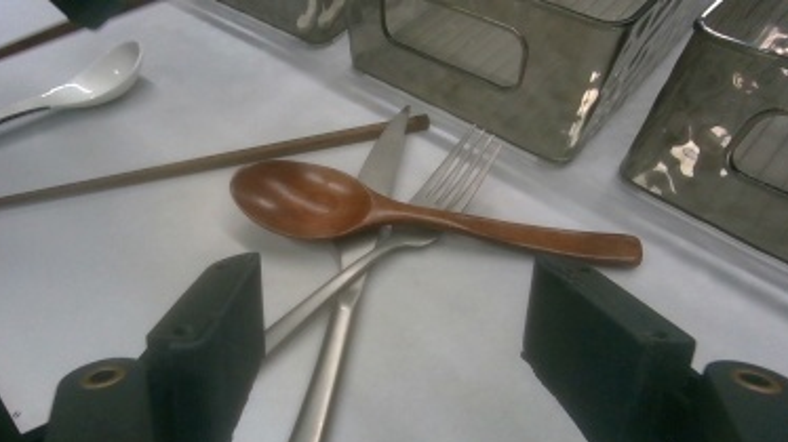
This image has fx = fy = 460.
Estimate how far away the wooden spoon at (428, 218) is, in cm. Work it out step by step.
True size ≈ 18.3 cm
Edges: (233, 190), (642, 249)
Size in pixels = √((642 − 233)² + (249 − 190)²) = 413 px
Depth = focal length × true size / size in pixels = 460 × 18.3 / 413 = 20.4 cm
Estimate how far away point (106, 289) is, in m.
0.21
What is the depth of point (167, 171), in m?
0.25
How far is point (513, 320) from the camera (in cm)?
18.9
